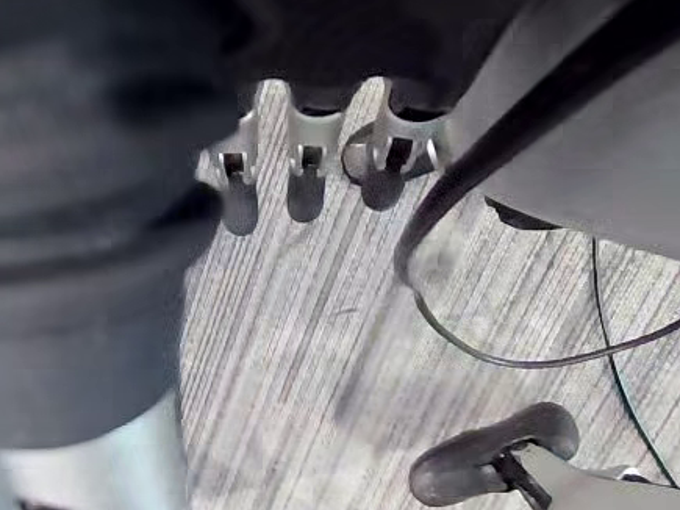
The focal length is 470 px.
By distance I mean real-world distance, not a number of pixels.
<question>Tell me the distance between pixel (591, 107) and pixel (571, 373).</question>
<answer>536 millimeters.</answer>
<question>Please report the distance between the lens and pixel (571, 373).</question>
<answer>554 millimeters.</answer>
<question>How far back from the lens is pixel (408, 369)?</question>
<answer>571 millimeters.</answer>
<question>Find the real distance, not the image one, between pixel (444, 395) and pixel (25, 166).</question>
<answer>579 millimeters.</answer>
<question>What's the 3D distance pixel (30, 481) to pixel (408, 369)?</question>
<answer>536 millimeters.</answer>
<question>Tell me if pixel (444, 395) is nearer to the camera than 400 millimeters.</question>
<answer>No.</answer>
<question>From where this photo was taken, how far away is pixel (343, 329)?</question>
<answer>571 millimeters.</answer>
